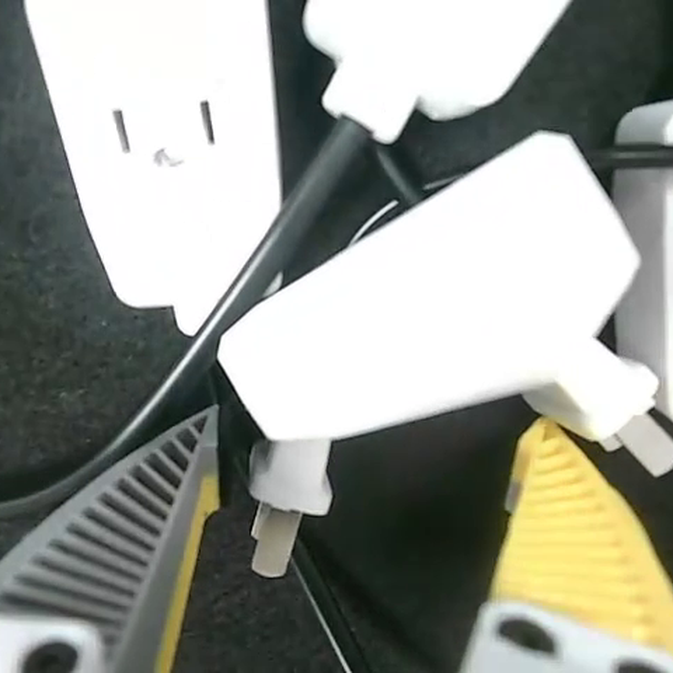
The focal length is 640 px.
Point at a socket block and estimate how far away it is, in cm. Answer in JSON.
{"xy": [160, 142], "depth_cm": 10.3}
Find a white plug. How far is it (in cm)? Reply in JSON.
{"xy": [428, 316], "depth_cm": 9.5}
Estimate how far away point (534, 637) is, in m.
0.074
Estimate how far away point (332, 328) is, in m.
0.099
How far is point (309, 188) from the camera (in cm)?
10.7
